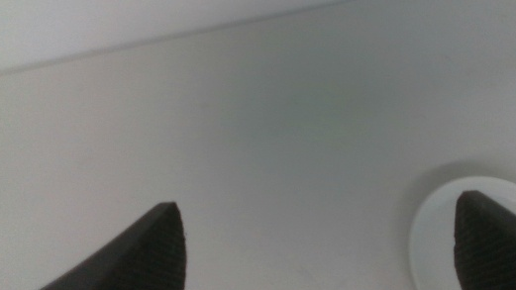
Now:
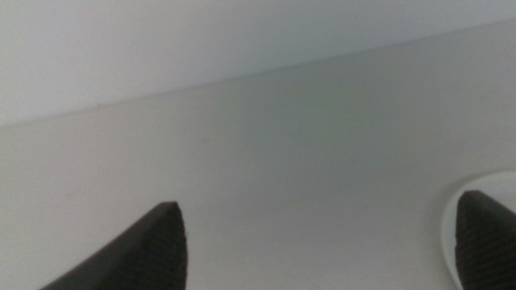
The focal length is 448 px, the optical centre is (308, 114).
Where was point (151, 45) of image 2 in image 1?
[125, 6]
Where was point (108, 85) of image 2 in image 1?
[83, 43]
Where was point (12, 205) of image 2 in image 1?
[9, 181]
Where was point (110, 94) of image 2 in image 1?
[86, 51]
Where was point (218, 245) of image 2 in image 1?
[207, 233]
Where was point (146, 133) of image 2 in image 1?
[128, 97]
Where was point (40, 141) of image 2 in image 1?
[21, 102]
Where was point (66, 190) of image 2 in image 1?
[59, 165]
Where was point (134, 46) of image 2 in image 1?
[107, 8]
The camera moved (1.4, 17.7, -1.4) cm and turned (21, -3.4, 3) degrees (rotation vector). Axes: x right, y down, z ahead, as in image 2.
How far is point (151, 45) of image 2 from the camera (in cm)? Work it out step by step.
In image 1: (125, 6)
Lens distortion: small
Corrected for the turn = (125, 6) rotated by (-21, 3.4, -3) degrees = (157, 182)
Disparity in y = 182 - 45 = 137 px
Pixels from centre = 182 - 114 = 68 px
Depth = (focal length * move down - pixels from centre * move ahead) / disparity = (448 * 17.7 - 68 * (-1.4)) / 137 = (7929.6 - (-95.2)) / 137 = 8024.8 / 137 = 58.6 cm
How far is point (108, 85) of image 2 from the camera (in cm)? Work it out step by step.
In image 1: (83, 43)
Lens distortion: small
Corrected for the turn = (83, 43) rotated by (-21, 3.4, -3) degrees = (114, 220)
Disparity in y = 220 - 85 = 135 px
Pixels from centre = 220 - 114 = 106 px
Depth = (focal length * move down - pixels from centre * move ahead) / disparity = (448 * 17.7 - 106 * (-1.4)) / 135 = (7929.6 - (-148.4)) / 135 = 8078 / 135 = 59.8 cm
